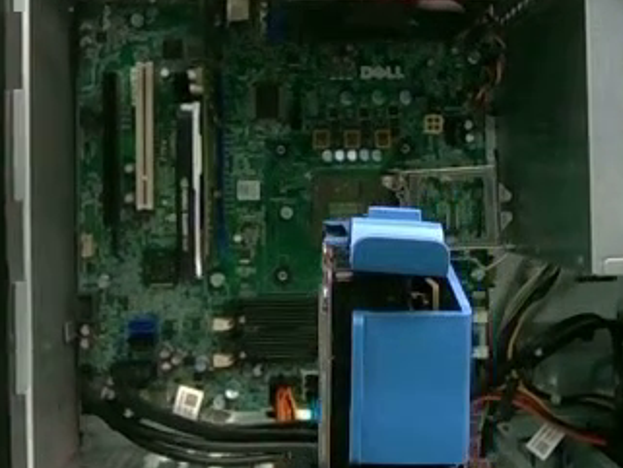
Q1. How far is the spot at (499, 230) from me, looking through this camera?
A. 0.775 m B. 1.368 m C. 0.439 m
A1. C.

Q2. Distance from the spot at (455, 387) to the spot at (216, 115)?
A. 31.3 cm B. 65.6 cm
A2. A.

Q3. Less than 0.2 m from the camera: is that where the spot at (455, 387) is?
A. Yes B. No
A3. A.

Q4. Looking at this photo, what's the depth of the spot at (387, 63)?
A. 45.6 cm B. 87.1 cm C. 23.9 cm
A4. A.

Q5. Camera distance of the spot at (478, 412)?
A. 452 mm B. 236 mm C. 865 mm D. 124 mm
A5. A.

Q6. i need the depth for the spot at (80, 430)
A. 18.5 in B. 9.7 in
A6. A.

